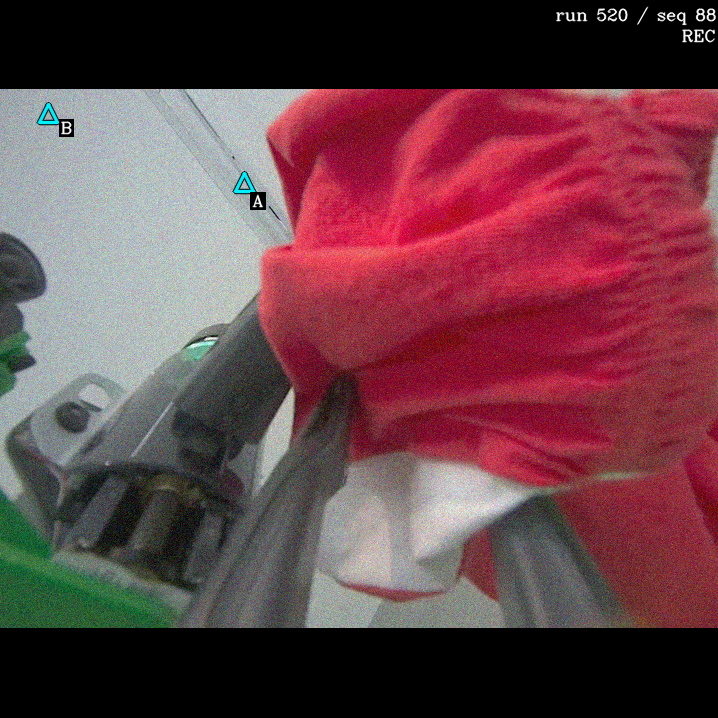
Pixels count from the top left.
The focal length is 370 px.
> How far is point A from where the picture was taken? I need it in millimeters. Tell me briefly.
The camera is 805 millimetres from point A.
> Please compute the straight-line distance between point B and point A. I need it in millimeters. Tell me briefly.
Roughly 333 millimetres in a straight line.
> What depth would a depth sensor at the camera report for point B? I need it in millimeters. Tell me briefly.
That's 638 millimetres.
